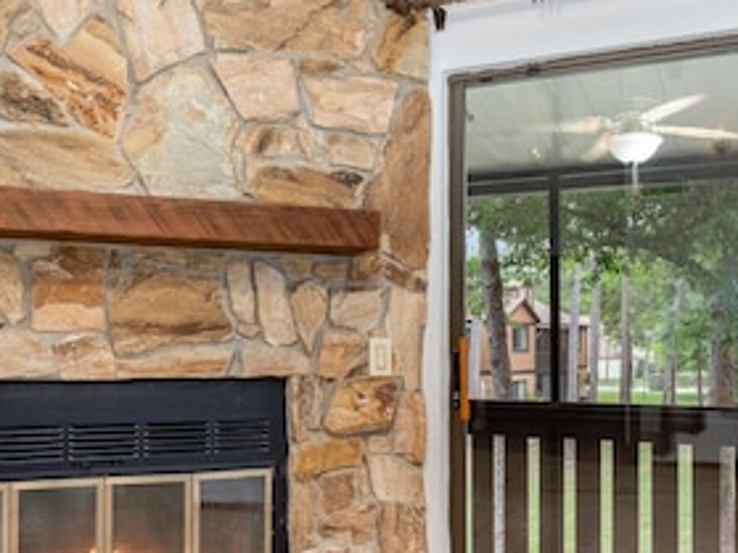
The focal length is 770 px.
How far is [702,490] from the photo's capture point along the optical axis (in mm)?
2389

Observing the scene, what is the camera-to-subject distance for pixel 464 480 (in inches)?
98.3

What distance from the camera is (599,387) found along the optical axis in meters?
2.58

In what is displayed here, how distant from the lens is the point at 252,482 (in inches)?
89.1

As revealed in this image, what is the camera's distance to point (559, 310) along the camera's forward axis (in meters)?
2.63

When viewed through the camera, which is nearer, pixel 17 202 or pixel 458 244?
pixel 17 202

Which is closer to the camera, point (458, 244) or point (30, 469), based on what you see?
point (30, 469)

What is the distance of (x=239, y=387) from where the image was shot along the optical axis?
229 cm

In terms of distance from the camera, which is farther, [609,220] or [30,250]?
[609,220]

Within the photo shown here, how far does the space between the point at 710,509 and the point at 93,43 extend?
2.33m

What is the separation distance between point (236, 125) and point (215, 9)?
0.34 meters

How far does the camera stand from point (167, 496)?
7.24 feet

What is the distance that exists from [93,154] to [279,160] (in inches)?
20.1

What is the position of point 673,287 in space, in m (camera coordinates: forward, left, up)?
(2.40, -0.97, -0.04)

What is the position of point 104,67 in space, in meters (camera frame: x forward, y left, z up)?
(2.22, 0.72, 0.56)

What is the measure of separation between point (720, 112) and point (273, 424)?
64.6 inches

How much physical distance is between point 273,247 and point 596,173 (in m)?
1.14

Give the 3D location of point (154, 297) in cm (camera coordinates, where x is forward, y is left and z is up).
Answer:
(218, 59, -7)

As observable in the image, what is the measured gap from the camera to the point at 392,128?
250 cm

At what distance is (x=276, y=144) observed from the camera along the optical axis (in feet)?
7.71

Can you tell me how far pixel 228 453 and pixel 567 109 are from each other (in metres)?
1.54
